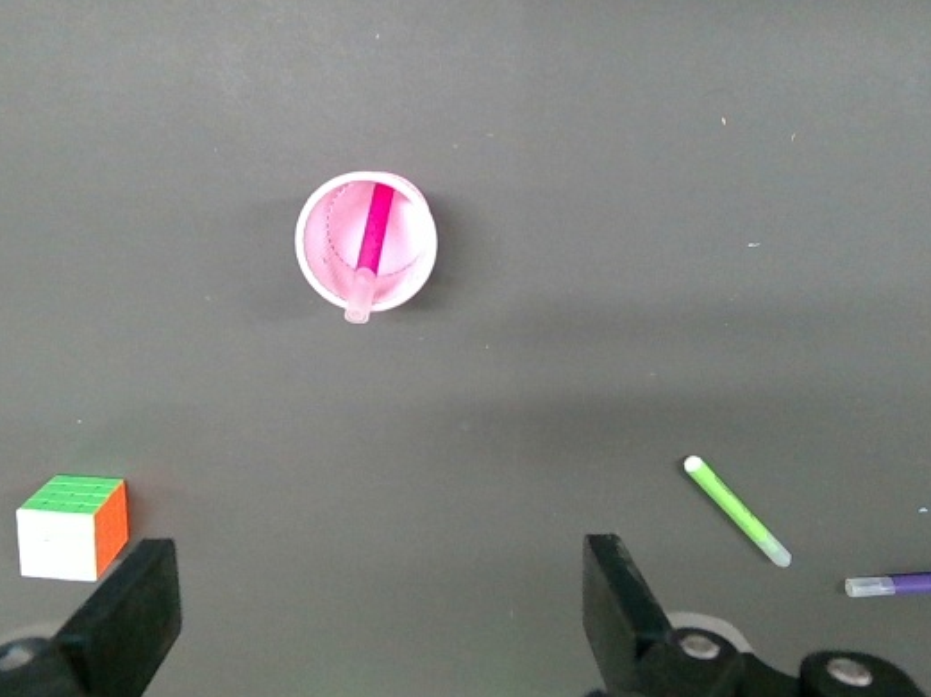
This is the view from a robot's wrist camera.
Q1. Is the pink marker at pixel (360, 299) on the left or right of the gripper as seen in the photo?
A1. left

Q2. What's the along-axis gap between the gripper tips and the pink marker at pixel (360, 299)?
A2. ~29 cm

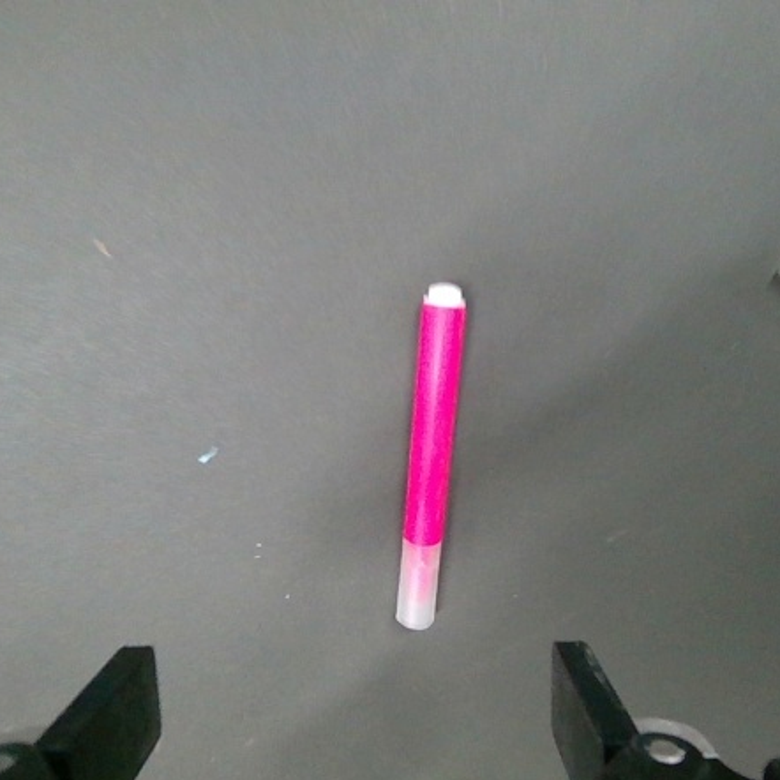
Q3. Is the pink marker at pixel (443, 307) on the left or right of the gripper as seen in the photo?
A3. right

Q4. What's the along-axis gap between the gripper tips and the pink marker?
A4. ~10 cm

